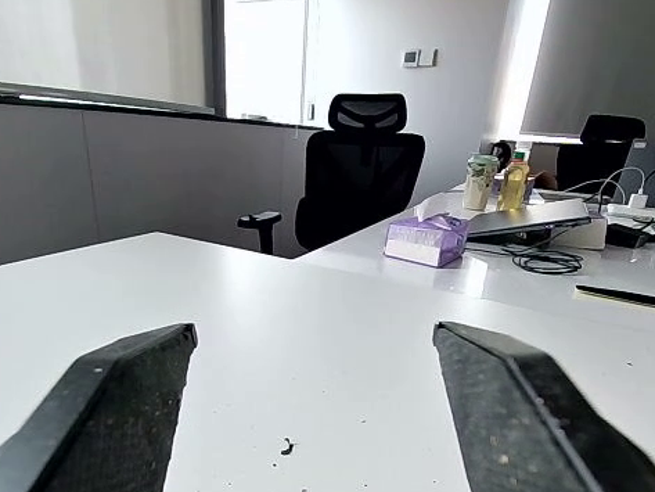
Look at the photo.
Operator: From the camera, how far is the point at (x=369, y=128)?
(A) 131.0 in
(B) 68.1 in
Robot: B
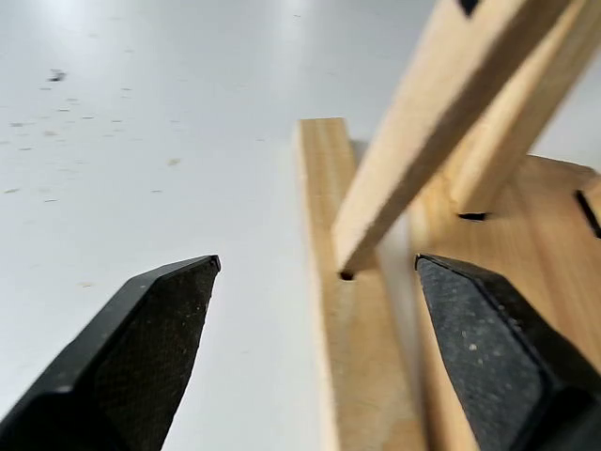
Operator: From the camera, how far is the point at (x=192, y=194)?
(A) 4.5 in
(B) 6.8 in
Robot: B
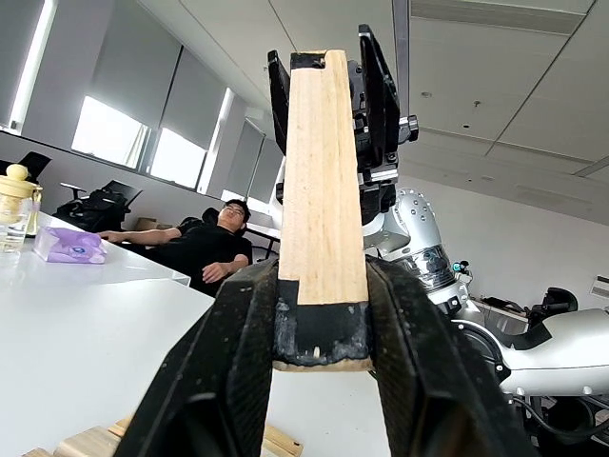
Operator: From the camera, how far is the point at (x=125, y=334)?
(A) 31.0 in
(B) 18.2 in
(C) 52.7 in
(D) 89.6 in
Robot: B
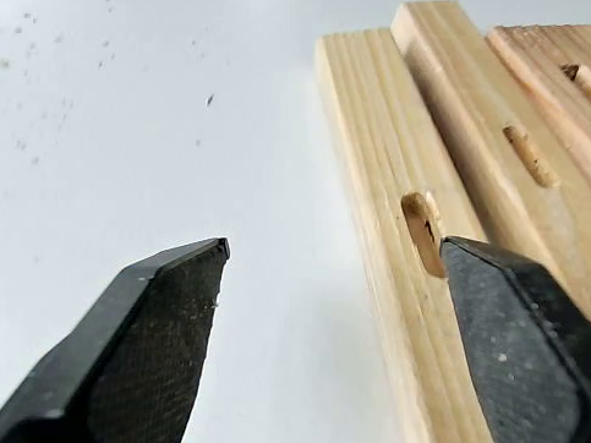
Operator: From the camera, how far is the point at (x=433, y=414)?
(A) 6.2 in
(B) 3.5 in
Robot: B
